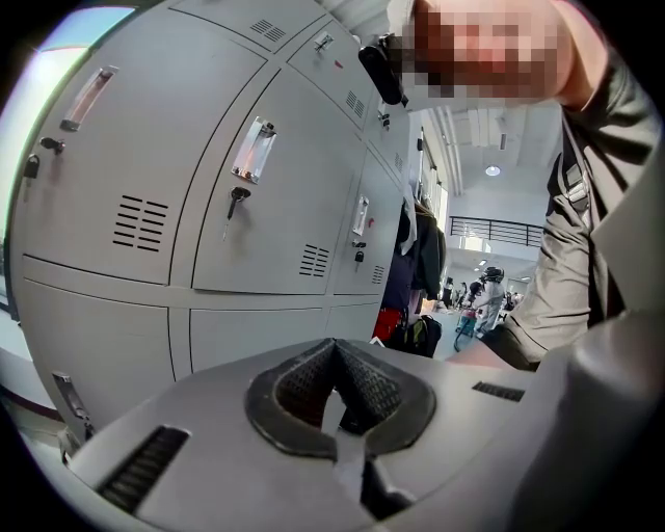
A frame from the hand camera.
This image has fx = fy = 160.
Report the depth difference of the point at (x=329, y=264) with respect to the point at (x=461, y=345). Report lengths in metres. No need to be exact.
about -1.55 metres
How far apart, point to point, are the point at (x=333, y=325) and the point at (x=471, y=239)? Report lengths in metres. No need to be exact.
about 7.07 metres
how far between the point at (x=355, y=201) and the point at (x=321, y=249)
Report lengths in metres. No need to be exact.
about 0.16 metres
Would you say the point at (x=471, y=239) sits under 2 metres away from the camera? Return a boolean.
false
